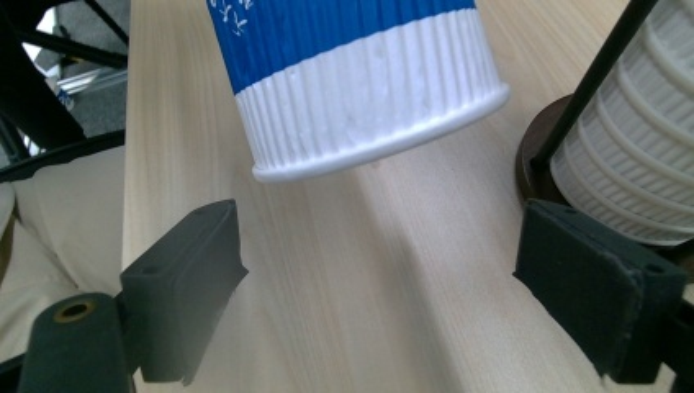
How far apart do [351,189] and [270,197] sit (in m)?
0.045

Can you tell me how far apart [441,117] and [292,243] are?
12.7 centimetres

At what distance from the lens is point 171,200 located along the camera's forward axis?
0.206m

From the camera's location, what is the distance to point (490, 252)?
173mm

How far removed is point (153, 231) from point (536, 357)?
20.0cm

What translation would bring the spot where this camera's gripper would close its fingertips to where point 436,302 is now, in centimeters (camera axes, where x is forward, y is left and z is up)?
(5.2, -3.3, -4.3)

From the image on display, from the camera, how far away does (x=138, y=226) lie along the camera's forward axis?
0.656ft

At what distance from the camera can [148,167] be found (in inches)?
8.59

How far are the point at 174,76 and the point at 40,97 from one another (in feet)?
0.948

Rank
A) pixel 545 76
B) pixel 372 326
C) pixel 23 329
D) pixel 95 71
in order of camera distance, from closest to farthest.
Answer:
pixel 372 326 → pixel 545 76 → pixel 23 329 → pixel 95 71

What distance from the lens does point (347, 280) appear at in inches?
6.84

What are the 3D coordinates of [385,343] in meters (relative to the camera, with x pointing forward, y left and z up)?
(0.159, -0.018, -0.066)

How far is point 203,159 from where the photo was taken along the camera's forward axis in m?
0.217

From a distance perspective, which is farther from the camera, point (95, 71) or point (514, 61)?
point (95, 71)

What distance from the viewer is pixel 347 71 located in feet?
0.244

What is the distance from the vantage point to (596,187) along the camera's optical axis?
0.148m

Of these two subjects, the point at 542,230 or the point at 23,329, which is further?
the point at 23,329

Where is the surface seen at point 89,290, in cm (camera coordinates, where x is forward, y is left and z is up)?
(28.5, 20.8, -7.7)

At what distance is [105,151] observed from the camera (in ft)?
1.129

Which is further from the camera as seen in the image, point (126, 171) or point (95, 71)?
point (95, 71)

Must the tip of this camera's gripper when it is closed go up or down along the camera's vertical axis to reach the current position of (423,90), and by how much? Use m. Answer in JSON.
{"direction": "up", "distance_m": 0.029}

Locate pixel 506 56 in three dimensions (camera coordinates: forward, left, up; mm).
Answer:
(229, -104, 90)

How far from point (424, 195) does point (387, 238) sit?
0.031 m

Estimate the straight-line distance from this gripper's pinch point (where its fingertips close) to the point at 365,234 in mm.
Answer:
72

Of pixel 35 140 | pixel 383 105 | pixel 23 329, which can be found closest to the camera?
pixel 383 105

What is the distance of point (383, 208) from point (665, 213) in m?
0.115

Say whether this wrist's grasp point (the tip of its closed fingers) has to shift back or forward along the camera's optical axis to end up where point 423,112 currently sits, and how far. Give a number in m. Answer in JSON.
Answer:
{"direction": "back", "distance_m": 0.037}
